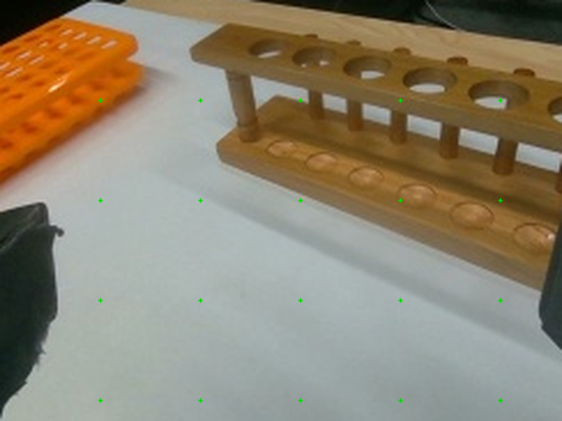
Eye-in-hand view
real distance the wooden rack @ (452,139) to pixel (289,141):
9.9 cm
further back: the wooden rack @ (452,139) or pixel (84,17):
Pixel (84,17)
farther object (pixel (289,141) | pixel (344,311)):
Pixel (289,141)
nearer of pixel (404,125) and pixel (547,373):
Pixel (547,373)
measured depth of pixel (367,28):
49.4 cm
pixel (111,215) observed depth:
31.8 cm
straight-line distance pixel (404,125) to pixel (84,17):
46.1 cm
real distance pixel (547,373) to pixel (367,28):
37.6 cm
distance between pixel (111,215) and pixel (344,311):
16.4 cm
